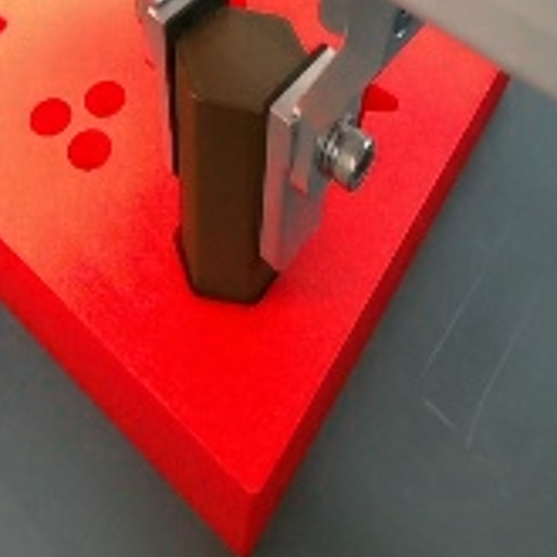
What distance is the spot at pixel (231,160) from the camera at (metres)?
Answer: 0.127 m
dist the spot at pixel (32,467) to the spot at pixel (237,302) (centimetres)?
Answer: 9.3 cm
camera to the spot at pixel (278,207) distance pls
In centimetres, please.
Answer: 13.0 cm
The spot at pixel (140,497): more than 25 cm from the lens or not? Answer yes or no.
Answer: No
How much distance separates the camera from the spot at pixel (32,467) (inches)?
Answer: 7.1 in
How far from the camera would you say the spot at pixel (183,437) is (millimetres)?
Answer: 147 mm
